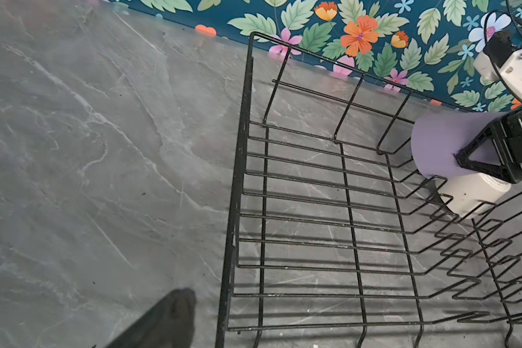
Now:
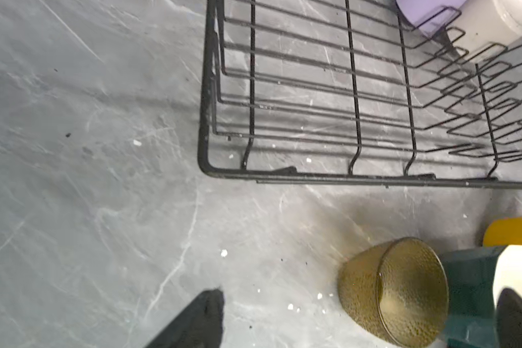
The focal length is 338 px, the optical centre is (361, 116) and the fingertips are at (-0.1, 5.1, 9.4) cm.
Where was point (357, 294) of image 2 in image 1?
out of view
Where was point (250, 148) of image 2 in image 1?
[259, 340]
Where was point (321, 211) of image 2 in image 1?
out of view
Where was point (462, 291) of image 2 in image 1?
out of view
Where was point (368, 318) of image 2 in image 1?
out of view
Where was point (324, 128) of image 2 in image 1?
[329, 308]
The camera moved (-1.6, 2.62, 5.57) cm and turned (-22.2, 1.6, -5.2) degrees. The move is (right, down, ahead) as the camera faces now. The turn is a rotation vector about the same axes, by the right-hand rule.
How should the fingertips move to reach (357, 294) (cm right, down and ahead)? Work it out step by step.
In image 1: out of view, so can't triangulate
Depth by eye ≈ 26.4 cm
Right of the camera ≈ -0.2 cm
Down from the camera ≈ 13.0 cm
Offset = (right, down, depth) - fingertips = (-0.2, 13.0, 26.4) - (-0.1, 5.1, 9.4) = (-0.1, 7.9, 17.0) cm
Between the fingers? no
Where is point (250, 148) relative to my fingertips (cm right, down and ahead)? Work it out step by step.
In image 1: (259, 340)
Lens distortion: small, but non-square pixels can throw off triangulation
Depth by eye ≈ 29.2 cm
Right of the camera ≈ -9.5 cm
Down from the camera ≈ 2.6 cm
Offset = (right, down, depth) - fingertips = (-9.5, 2.6, 29.2) - (-0.1, 5.1, 9.4) = (-9.4, -2.5, 19.8) cm
Between the fingers? no
